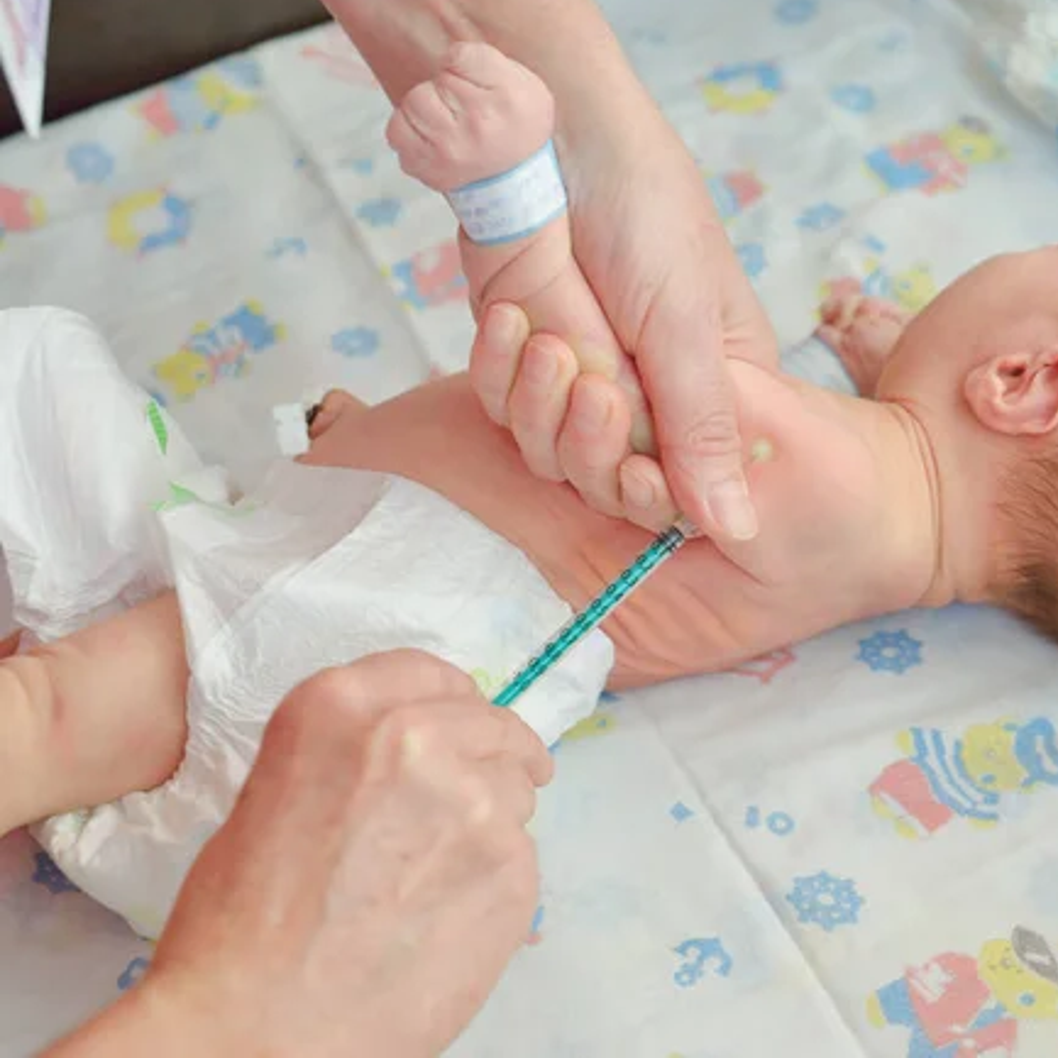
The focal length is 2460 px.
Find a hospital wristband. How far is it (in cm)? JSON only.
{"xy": [511, 201], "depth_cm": 56.3}
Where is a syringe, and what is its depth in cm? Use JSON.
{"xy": [597, 612], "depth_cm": 58.6}
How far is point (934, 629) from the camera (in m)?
0.71
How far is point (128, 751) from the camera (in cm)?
61.1
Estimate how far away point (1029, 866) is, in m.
0.66
